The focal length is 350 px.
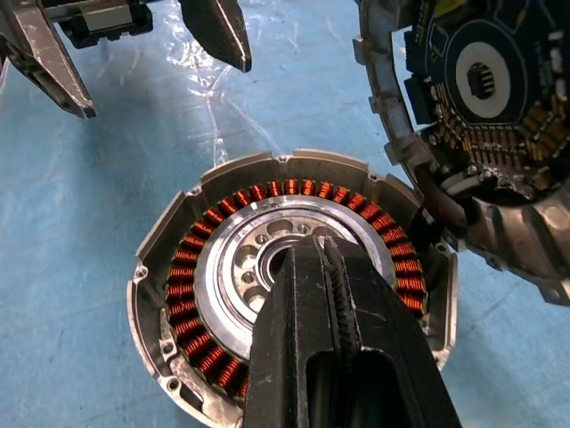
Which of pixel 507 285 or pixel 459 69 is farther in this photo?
pixel 507 285

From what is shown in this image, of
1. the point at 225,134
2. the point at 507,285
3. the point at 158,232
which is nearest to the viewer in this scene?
the point at 158,232

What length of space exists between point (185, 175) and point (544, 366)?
0.534 ft

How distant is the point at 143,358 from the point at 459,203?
9.0cm

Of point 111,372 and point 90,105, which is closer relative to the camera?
point 90,105

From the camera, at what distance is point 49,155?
188mm

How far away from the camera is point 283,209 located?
0.121 metres

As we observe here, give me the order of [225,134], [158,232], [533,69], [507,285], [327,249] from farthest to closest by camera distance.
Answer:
[225,134] > [507,285] > [158,232] > [327,249] > [533,69]

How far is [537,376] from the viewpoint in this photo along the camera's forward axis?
0.370ft

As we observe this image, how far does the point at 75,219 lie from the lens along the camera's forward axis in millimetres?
160

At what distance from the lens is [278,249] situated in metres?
0.113

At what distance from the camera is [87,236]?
15.3cm

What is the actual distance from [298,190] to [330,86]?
11.8 centimetres

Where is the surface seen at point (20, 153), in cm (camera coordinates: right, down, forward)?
(-14.1, -3.3, 19.0)

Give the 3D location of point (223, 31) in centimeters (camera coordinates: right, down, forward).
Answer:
(-2.0, -6.6, 12.5)

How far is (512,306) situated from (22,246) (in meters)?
0.199

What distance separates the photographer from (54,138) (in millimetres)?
197

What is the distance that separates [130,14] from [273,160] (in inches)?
3.65

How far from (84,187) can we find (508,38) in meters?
0.177

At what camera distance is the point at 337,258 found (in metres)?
0.082

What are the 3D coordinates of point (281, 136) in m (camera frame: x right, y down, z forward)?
(0.001, -0.042, 0.191)

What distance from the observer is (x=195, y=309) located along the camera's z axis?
0.103 m

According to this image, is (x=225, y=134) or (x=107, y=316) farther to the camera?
(x=225, y=134)
